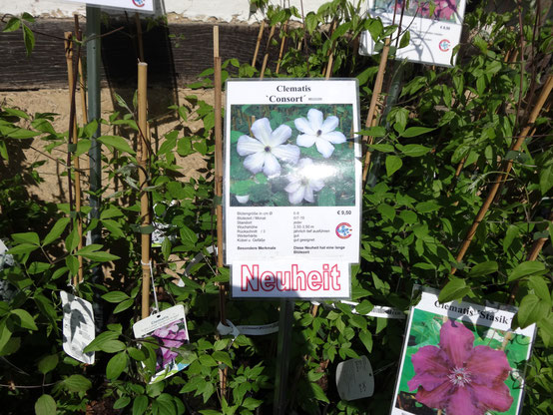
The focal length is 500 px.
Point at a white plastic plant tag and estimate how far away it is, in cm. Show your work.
Position in the image: (166, 339)
Edge pixels: (164, 310), (167, 377)
Size in the image = sqrt((167 - 164)^2 + (377 - 310)^2) = 67 px
True size ≈ 11.0 cm
Depth = focal length * true size / size in the image = 500 * 11.0 / 67 = 82.1 cm
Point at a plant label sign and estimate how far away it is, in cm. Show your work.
Position in the image: (291, 183)
Edge pixels: (289, 294), (293, 81)
Size in the image = sqrt((293 - 289)^2 + (294 - 81)^2) = 213 px
True size ≈ 30.6 cm
Depth = focal length * true size / size in the image = 500 * 30.6 / 213 = 71.8 cm
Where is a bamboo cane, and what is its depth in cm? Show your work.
Position in the image: (220, 188)
Edge pixels: (217, 26), (223, 394)
Size in the image = sqrt((223 - 217)^2 + (394 - 26)^2) = 368 px
True size ≈ 49.9 cm
Depth = focal length * true size / size in the image = 500 * 49.9 / 368 = 67.8 cm
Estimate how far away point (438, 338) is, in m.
0.744
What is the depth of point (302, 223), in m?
0.712
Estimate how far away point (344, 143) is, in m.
0.719
